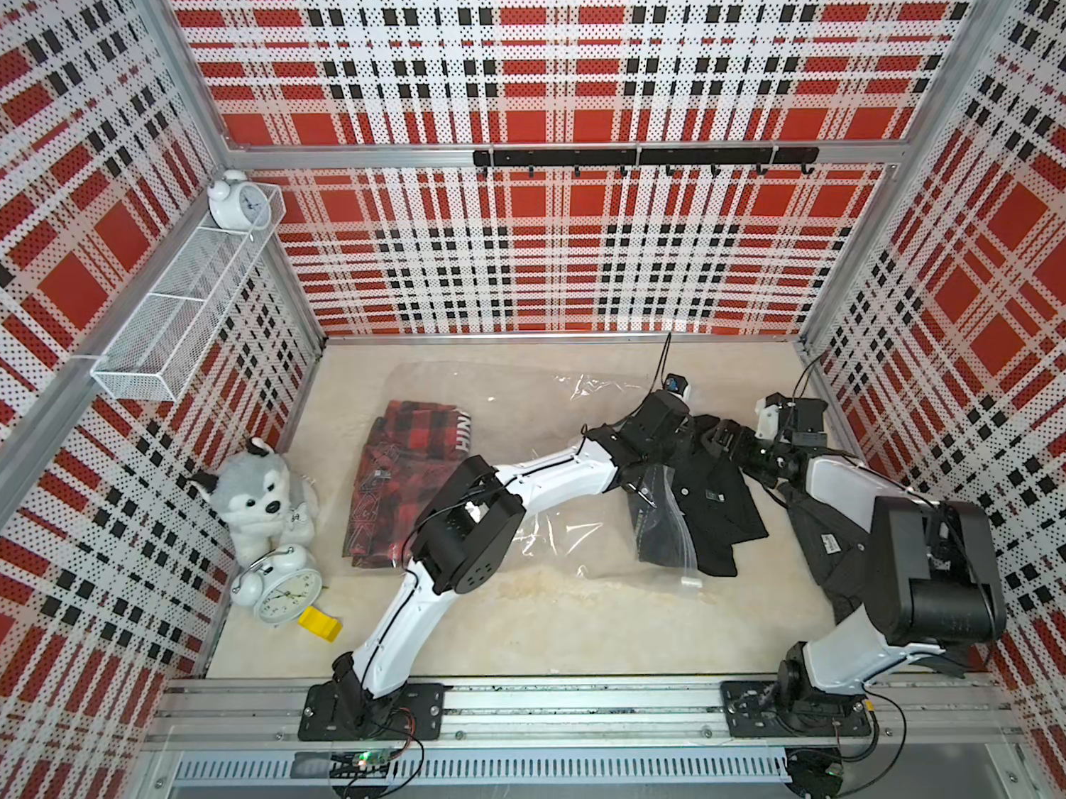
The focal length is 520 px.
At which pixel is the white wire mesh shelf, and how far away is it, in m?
(155, 356), 0.694 m
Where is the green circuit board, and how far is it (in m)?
(377, 759), 0.700 m
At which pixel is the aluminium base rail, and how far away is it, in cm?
(499, 734), 74.2 cm
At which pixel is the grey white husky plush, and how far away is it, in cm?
(266, 506), 78.2 cm
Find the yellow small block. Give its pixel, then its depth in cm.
(316, 621), 81.5 cm
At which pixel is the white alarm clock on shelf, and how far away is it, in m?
(235, 202), 0.813 m
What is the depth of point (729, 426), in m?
0.877
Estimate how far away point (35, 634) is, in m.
0.581
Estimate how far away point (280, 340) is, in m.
1.133
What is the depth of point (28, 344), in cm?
57.7
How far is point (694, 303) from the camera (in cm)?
124.0
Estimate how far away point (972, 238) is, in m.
0.809
